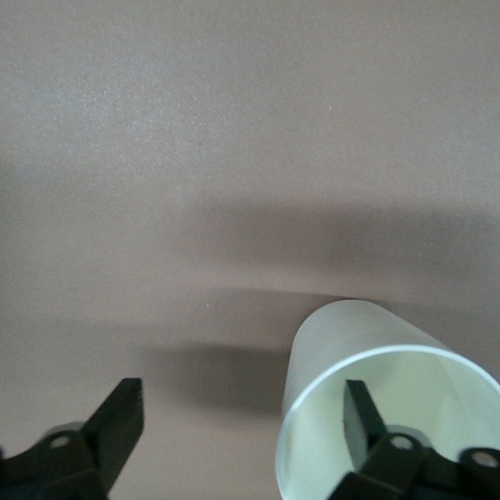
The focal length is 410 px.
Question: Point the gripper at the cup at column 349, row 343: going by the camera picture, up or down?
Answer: up

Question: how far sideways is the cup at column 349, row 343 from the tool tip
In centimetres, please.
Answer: right: 3.8

